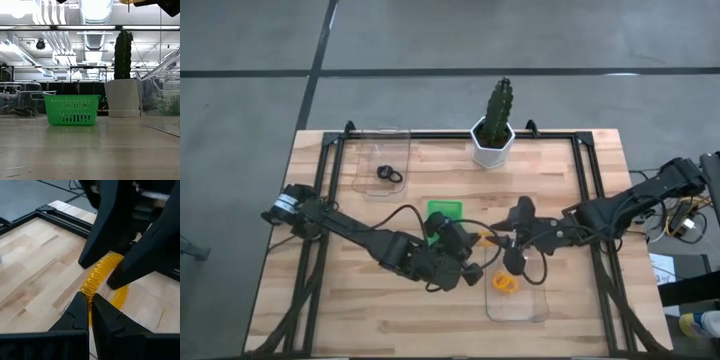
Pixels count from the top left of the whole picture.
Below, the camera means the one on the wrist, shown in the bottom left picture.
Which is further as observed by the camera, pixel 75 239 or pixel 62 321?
pixel 75 239

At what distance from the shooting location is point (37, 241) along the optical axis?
1.825 feet

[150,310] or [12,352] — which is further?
[150,310]

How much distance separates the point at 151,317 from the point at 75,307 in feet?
1.231

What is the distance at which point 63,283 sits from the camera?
1.459 ft

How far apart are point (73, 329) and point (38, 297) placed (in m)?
0.366

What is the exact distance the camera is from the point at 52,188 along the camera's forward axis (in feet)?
11.379

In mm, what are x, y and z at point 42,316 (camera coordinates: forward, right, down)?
(368, -111, 108)

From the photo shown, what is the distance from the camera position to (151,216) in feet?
0.487

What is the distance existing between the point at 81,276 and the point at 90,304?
0.383m

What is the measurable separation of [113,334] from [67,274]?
16.36 inches

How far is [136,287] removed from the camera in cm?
47.0

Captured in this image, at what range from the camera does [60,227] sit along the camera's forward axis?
644mm

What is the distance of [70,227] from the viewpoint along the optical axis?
2.045 feet

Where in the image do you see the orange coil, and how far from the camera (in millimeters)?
[88,294], 101 millimeters

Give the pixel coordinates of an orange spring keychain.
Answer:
(101, 275)

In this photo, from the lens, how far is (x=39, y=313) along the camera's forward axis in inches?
14.65

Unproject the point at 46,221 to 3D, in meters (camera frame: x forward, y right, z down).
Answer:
(0.661, -0.183, -0.201)

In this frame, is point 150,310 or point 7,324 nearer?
point 7,324
